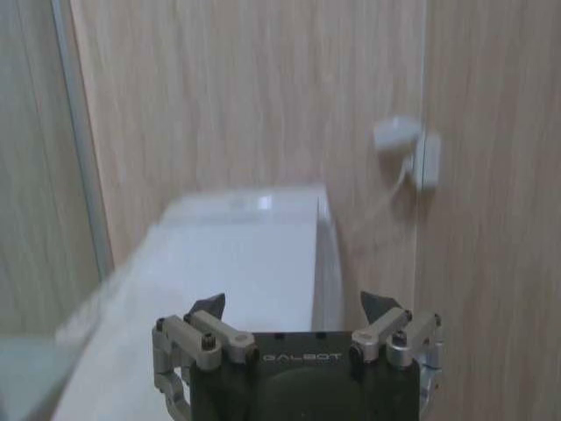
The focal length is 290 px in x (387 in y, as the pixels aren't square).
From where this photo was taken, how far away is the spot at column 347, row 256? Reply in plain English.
The picture puts the spot at column 347, row 256 at a depth of 86.7 cm.
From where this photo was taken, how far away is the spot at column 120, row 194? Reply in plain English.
The picture puts the spot at column 120, row 194 at a depth of 89.0 cm.
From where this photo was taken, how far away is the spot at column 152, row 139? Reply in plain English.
The picture puts the spot at column 152, row 139 at a depth of 85.4 cm.
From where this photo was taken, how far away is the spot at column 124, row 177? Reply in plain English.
The picture puts the spot at column 124, row 177 at a depth of 88.0 cm.
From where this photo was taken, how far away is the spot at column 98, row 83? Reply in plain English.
The picture puts the spot at column 98, row 83 at a depth of 83.9 cm.
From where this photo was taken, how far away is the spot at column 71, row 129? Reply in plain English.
The picture puts the spot at column 71, row 129 at a depth of 83.8 cm.
